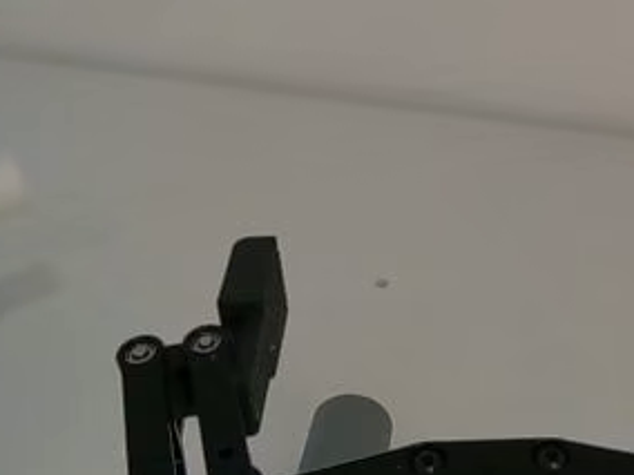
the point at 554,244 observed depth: 40 cm
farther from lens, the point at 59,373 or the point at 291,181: the point at 291,181
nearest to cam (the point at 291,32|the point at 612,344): the point at 612,344
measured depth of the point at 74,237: 41 cm
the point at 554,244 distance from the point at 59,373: 21 cm
